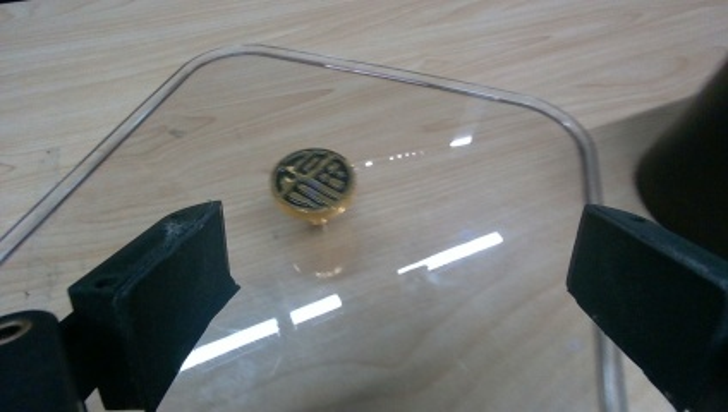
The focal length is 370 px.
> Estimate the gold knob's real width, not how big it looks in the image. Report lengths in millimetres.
32 millimeters
